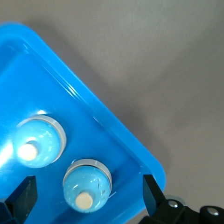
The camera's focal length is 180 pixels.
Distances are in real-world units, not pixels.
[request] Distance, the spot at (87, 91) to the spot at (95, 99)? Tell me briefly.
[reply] Approximately 1.3 centimetres.
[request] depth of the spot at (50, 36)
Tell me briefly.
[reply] 21.9 centimetres or so.
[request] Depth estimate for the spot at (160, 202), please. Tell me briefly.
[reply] Its depth is about 11.3 centimetres.
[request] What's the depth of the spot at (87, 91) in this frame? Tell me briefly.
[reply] I'd say 20.0 centimetres.
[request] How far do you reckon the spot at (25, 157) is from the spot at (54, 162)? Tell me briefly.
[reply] I'd say 5.1 centimetres.
